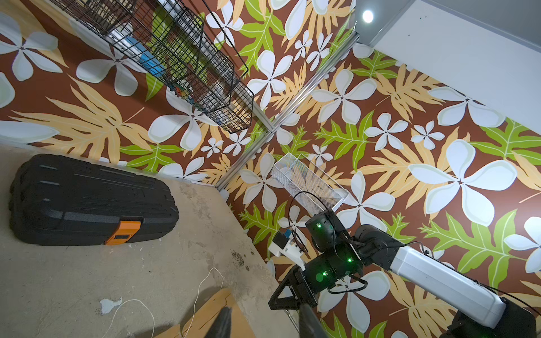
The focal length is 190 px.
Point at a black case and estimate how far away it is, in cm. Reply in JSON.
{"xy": [74, 197], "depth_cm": 28.9}
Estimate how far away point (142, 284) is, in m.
0.34
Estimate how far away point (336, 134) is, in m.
0.80
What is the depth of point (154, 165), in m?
0.62
